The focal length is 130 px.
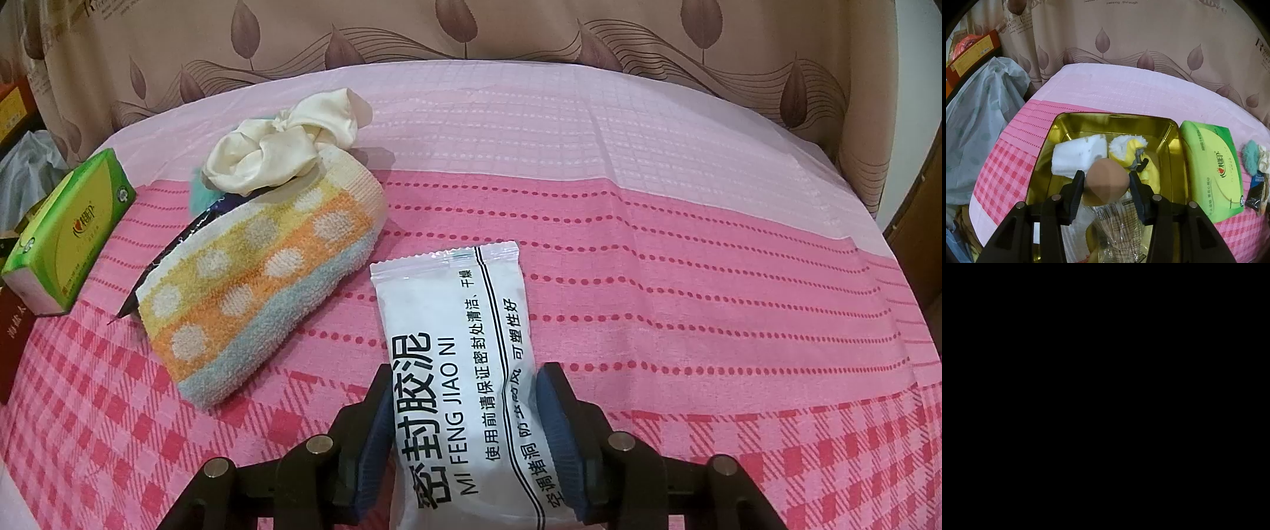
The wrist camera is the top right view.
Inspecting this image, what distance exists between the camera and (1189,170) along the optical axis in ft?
0.362

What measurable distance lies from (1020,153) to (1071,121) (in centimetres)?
12.0

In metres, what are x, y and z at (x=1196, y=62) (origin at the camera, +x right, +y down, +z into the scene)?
(0.259, -0.208, 0.257)

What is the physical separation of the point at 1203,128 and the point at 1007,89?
30.37 inches

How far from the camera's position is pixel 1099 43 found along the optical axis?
0.329m

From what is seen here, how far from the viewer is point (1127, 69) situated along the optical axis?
0.346 meters

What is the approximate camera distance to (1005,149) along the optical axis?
0.194 m

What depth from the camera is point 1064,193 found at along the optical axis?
0.251ft

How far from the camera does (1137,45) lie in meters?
0.299

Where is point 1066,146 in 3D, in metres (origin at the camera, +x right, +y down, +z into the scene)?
(-0.056, 0.020, 0.161)

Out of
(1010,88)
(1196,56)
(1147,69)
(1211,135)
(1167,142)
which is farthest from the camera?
(1010,88)

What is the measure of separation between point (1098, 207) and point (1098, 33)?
426 mm

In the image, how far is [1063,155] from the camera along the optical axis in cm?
14.9

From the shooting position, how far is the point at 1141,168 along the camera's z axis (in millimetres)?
134

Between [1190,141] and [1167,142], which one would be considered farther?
[1167,142]

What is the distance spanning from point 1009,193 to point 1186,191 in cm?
25.7

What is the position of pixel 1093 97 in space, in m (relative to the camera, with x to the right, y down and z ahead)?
(-0.031, -0.075, 0.267)

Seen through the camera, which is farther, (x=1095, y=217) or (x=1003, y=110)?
(x=1003, y=110)

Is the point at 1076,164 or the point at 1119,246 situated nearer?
the point at 1119,246

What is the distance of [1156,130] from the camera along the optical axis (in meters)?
0.178

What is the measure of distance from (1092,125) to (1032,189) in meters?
0.124

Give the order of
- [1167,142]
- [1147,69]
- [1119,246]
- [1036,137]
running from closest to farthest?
[1119,246] → [1167,142] → [1036,137] → [1147,69]

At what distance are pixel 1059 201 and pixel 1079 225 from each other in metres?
0.064
